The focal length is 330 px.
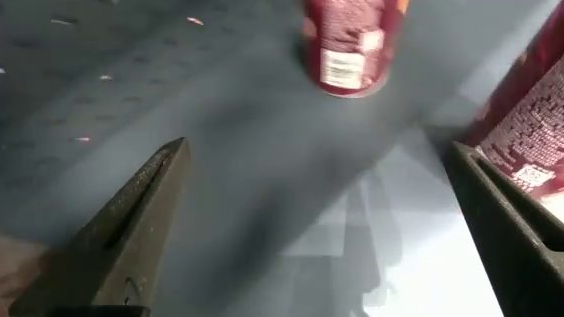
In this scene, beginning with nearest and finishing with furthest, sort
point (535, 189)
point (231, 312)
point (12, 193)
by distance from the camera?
point (535, 189), point (231, 312), point (12, 193)

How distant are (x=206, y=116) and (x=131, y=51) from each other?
0.069 meters

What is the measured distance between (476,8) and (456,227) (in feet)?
0.690

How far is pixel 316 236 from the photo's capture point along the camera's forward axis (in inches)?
8.37

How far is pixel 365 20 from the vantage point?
197 mm

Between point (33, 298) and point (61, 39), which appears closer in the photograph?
point (33, 298)

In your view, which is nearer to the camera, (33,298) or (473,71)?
(33,298)

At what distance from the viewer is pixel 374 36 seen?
0.208 meters

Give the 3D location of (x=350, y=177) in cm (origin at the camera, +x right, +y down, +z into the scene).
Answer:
(4.8, 1.3, 22.9)

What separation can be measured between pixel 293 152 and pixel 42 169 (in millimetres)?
187

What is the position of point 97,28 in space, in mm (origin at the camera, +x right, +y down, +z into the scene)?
(-118, -83, 213)

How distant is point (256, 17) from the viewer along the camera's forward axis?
29.4 centimetres

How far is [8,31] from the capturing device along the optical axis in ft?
0.600

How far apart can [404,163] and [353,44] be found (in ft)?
0.293

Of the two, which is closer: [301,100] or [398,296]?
[398,296]

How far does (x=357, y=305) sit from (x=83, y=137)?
23.2 cm

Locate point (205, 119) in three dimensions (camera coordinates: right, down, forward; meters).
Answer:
(-0.061, -0.031, 0.263)

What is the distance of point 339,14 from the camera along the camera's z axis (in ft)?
0.646

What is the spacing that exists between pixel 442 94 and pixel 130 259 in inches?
9.98

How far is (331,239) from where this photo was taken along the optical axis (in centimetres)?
21.1

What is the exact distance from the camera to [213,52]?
286 millimetres

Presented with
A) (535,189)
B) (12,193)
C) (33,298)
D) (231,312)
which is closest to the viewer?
(33,298)

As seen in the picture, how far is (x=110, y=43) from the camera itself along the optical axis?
224mm
